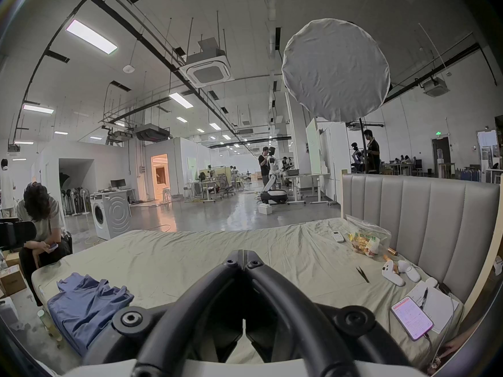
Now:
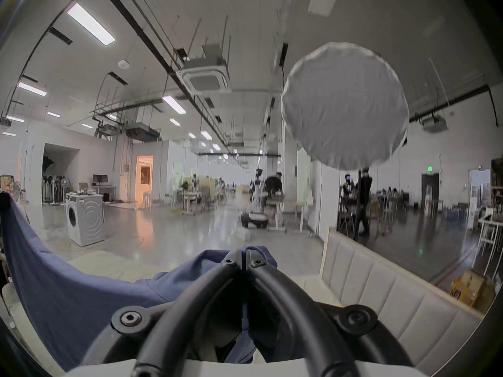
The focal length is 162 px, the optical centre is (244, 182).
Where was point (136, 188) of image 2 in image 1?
[154, 187]
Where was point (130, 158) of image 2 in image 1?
[144, 159]
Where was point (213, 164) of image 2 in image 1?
[225, 156]
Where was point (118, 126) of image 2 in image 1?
[128, 131]
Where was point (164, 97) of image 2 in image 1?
[171, 95]
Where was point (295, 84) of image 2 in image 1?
[291, 56]
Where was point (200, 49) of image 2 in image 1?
[197, 45]
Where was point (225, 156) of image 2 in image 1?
[236, 145]
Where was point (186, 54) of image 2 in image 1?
[184, 52]
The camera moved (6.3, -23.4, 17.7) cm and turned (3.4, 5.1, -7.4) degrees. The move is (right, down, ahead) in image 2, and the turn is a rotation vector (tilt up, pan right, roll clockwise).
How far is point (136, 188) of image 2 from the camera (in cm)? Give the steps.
Match in image 1: (154, 187)
Lens distortion: too large to triangulate
Estimated depth ≈ 655.6 cm
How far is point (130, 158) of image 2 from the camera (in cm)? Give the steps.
Match in image 1: (144, 159)
Lens distortion: too large to triangulate
Estimated depth ≈ 661.0 cm
